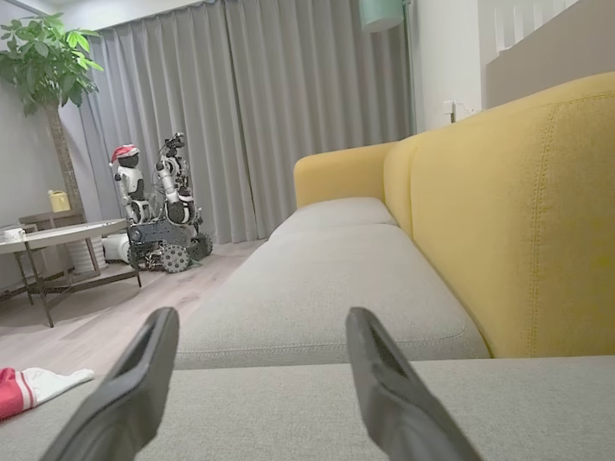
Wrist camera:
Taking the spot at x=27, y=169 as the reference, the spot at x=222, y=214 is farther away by 0.8 m.
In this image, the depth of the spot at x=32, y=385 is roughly 0.5 m.
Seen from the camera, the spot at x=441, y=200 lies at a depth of 1.1 m.
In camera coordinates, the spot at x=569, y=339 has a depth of 0.6 m.
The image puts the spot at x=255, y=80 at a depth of 3.8 m.
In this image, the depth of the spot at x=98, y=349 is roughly 1.6 m.
